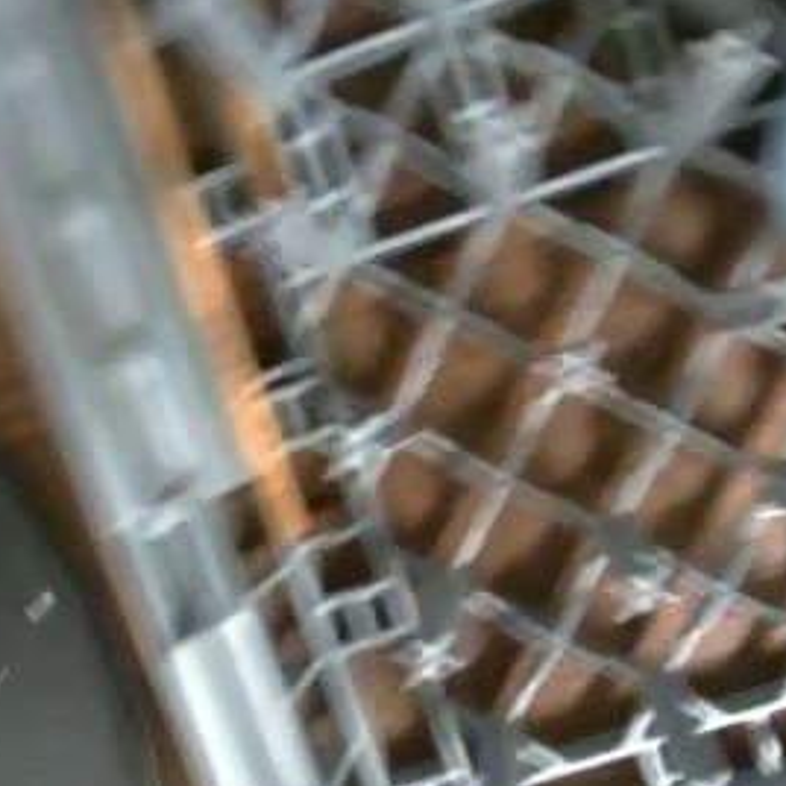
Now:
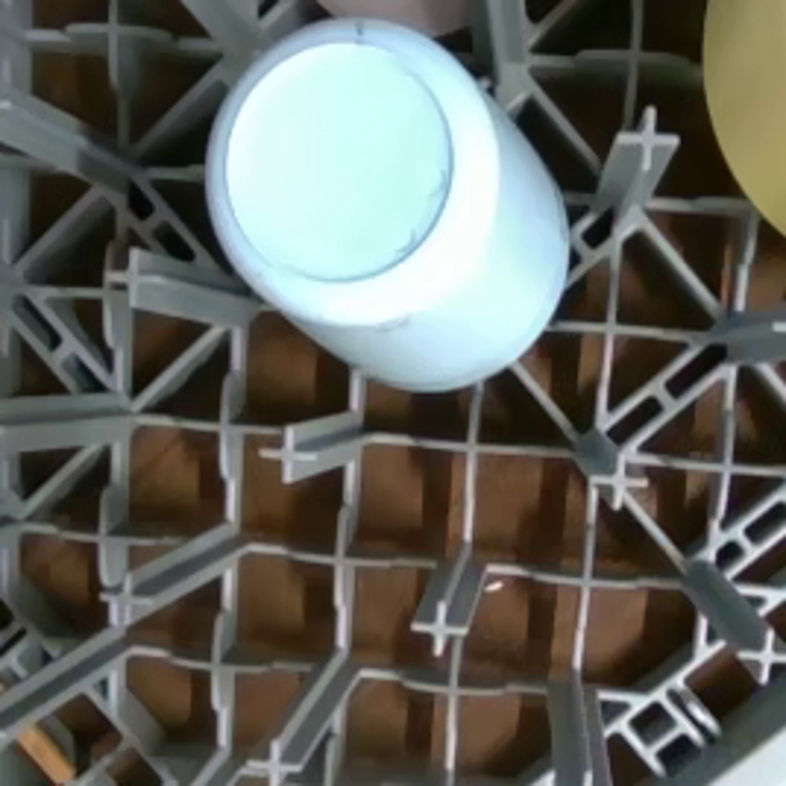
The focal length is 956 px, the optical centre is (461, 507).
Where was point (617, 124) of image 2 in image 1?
out of view
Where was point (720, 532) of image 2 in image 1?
out of view
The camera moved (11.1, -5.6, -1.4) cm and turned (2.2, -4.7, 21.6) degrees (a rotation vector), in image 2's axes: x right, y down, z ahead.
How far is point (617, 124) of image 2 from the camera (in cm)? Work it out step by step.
Same point in image 1: out of view, so can't triangulate
Depth ≈ 27.8 cm
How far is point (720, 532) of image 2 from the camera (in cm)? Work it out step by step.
Same point in image 1: out of view, so can't triangulate
Depth ≈ 28.9 cm
